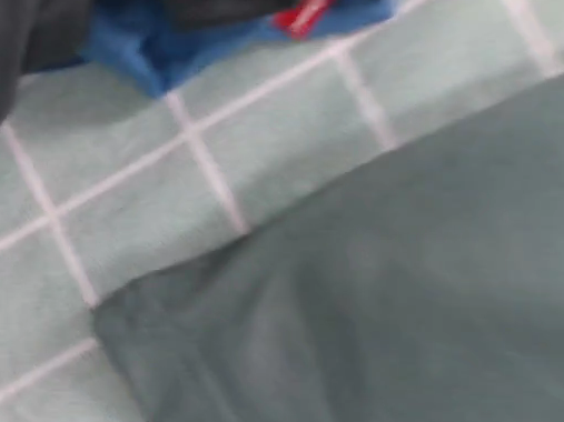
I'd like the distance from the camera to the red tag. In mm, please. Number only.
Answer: 275
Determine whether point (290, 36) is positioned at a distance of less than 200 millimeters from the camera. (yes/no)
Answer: no
